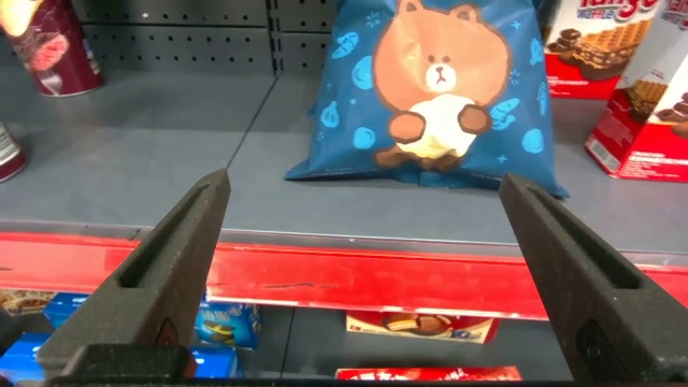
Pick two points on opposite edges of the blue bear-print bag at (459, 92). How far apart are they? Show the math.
Actual size ≈ 16.5 cm
Edge pixels: (320, 84), (549, 98)
Apparent size = √((549 − 320)² + (98 − 84)²) = 229 px
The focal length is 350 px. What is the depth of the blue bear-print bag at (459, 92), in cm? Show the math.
Depth = focal length × actual size / apparent size = 350 × 16.5 / 229 = 25.2 cm
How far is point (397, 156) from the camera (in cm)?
25.2
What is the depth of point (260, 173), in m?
0.29
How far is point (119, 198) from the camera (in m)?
0.26
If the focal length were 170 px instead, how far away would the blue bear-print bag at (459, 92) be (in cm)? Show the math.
Depth = focal length × actual size / apparent size = 170 × 16.5 / 229 = 12.2 cm
